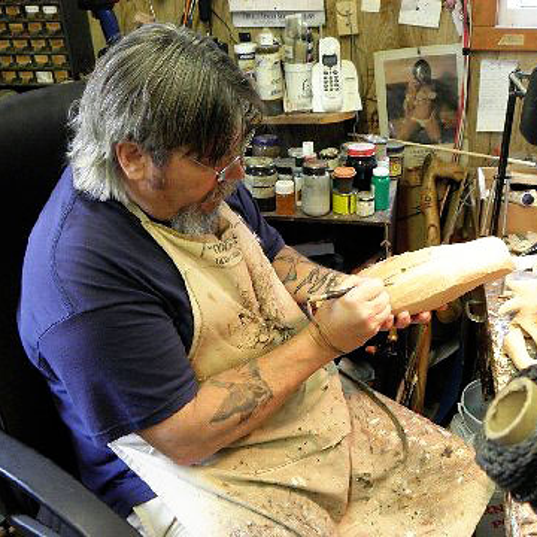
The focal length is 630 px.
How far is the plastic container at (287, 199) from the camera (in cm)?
198.7
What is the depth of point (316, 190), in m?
1.954
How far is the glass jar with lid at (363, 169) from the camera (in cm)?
201.2
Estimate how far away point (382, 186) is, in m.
1.961
